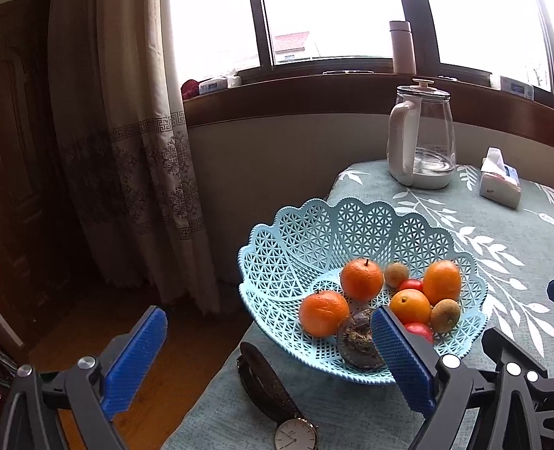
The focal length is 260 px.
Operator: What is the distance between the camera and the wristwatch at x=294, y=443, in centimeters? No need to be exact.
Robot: Close to 12 cm.
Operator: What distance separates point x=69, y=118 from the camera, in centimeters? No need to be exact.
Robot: Looks like 85 cm.
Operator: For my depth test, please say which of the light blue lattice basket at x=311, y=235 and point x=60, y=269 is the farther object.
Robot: Point x=60, y=269 is further.
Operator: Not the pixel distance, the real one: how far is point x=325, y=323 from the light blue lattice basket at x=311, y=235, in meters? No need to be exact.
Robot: About 0.12 m.
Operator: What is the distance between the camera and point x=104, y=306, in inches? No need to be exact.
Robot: Around 48 in.
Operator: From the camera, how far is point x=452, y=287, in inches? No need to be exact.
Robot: Looks like 7 in.
